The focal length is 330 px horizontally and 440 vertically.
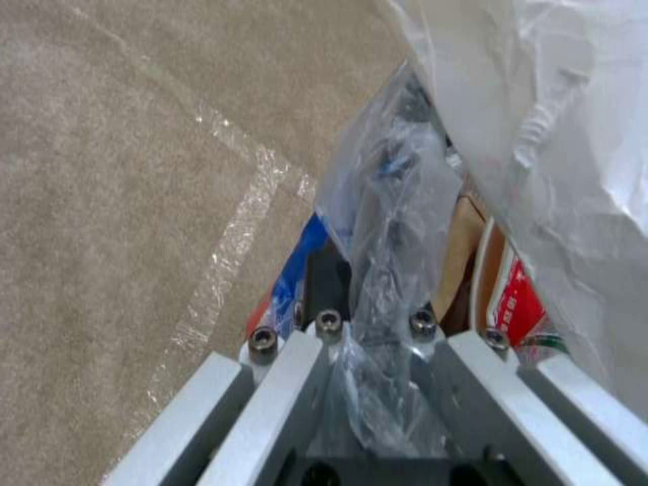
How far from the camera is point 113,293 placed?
0.416m

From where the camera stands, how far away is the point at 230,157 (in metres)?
0.565

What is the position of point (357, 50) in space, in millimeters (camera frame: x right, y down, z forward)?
(89, -359, 831)

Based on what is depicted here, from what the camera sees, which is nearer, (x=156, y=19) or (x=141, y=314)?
(x=141, y=314)

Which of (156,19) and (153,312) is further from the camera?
(156,19)

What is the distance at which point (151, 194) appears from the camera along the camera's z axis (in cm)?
48.8

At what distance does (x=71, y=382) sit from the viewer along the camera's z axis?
14.32 inches

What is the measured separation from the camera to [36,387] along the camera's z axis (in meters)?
0.351

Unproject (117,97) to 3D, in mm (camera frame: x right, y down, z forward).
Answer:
(-340, -176, 539)

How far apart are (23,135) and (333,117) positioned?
20.14 inches

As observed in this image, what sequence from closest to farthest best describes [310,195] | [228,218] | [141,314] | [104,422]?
1. [104,422]
2. [141,314]
3. [228,218]
4. [310,195]

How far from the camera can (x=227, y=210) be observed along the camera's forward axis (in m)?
0.520

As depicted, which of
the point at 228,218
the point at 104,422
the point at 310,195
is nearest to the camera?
the point at 104,422

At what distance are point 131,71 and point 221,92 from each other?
0.502 ft

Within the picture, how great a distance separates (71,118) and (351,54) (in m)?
0.593

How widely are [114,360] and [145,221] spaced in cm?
15.2

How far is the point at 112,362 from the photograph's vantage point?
0.385m

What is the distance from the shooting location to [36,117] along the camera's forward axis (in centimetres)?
47.7

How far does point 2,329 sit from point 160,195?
21.4cm

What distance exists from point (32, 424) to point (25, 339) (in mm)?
74

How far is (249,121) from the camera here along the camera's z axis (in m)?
0.613

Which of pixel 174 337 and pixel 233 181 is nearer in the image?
pixel 174 337

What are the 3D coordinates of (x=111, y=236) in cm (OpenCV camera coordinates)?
(-28.7, -0.3, 44.4)
